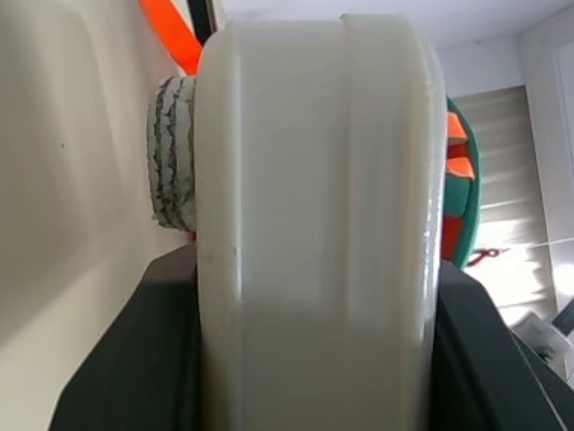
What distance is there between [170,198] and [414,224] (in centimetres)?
3.1

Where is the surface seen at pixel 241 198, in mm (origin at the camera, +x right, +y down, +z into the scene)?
(-5, -2, 64)

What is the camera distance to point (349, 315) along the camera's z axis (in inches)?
2.52

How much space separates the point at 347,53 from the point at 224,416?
42 millimetres

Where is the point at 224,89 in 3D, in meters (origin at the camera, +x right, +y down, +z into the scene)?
(-0.007, -0.014, 0.065)

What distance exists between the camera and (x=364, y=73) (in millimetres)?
66

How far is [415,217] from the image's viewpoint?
0.210 feet

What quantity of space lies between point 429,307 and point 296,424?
1.9 cm

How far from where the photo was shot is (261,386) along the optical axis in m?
0.06

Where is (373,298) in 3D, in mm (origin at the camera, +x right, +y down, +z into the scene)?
(9, 9, 64)

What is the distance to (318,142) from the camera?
0.07 m

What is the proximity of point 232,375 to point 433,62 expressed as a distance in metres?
0.04

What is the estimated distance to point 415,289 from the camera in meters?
0.06

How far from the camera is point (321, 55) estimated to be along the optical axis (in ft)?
0.22

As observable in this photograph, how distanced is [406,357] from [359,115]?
0.03 m

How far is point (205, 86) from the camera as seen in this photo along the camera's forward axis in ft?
0.22

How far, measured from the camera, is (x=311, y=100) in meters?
0.07
